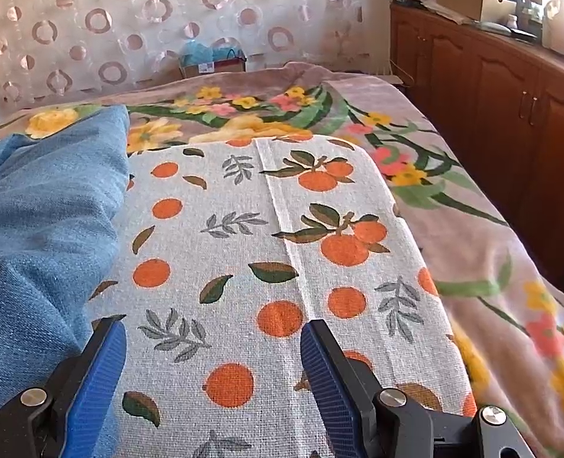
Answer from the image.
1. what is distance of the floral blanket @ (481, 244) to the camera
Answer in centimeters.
59.9
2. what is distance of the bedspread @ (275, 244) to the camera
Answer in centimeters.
19.0
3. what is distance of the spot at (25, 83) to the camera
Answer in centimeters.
155.0
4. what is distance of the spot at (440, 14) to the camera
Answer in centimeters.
130.8
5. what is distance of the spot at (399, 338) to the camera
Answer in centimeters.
14.7
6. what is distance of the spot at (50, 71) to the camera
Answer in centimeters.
156.0
